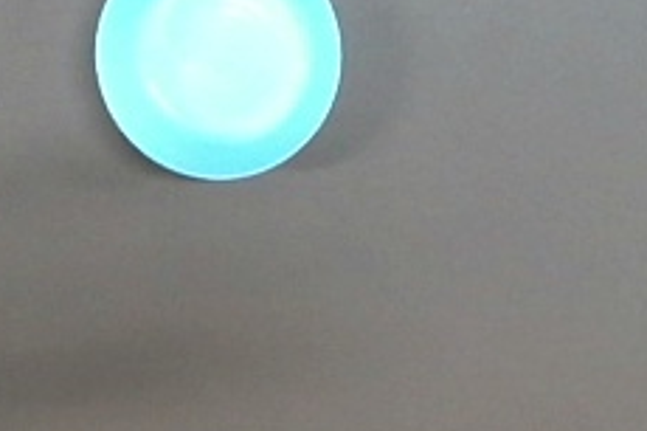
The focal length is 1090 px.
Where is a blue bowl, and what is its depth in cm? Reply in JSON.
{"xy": [215, 40], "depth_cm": 56.3}
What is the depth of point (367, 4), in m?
0.564
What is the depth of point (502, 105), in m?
0.575
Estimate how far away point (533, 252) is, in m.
0.594
